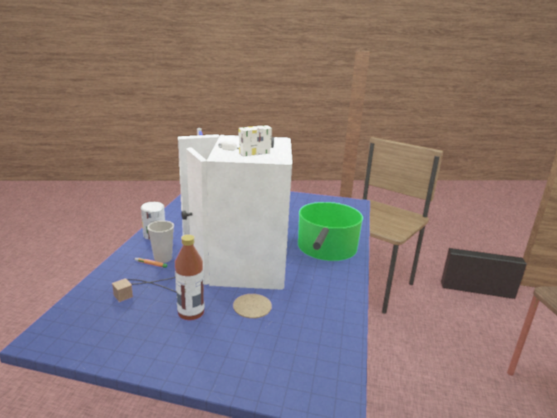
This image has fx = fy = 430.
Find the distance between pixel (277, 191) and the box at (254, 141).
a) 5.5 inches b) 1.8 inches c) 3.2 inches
a
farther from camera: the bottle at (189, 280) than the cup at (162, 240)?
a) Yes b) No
b
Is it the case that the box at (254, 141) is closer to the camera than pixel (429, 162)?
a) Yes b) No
a
